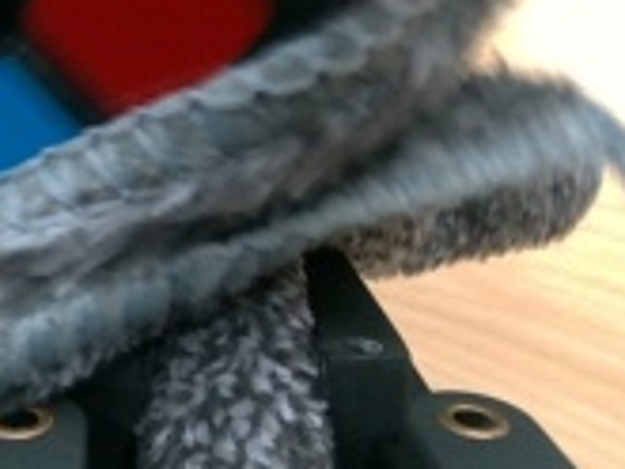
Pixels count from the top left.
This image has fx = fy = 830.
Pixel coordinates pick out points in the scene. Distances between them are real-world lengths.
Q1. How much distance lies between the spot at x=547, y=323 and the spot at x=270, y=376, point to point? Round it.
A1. I'd say 21 centimeters.

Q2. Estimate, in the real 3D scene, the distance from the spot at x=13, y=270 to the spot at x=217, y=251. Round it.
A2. Close to 2 centimeters.

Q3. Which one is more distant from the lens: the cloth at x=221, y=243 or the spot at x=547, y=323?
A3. It's the spot at x=547, y=323.

